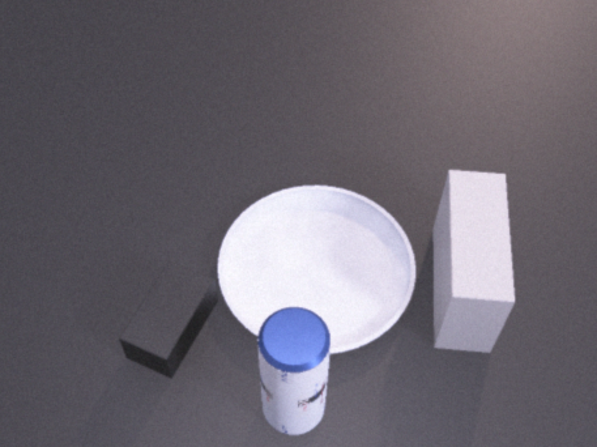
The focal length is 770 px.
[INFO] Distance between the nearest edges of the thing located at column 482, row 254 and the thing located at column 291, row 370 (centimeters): 11.2
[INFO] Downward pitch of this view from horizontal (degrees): 55
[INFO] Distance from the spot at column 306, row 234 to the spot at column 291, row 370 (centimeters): 23.9
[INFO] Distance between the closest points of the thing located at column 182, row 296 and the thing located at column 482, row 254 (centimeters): 20.1
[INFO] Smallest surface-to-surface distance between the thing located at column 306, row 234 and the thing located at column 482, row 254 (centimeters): 1.9
